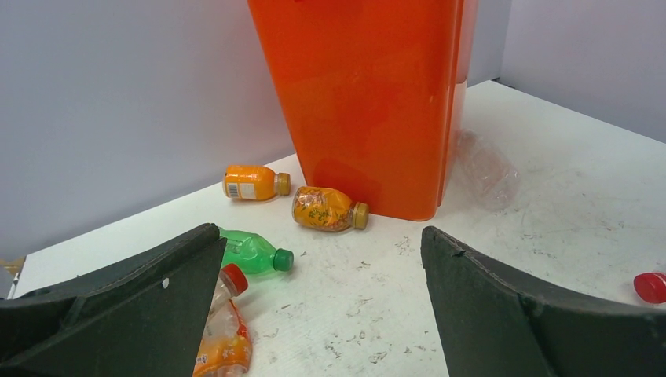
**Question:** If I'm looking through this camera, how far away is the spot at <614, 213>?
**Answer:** 493 mm

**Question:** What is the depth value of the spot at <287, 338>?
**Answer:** 424 mm

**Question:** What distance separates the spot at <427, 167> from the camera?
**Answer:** 473 mm

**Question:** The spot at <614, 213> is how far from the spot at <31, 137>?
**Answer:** 908 mm

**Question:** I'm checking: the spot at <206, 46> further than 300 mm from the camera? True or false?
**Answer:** true

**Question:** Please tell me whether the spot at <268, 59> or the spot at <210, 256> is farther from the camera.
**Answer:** the spot at <268, 59>

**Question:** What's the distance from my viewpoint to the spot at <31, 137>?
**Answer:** 540 mm

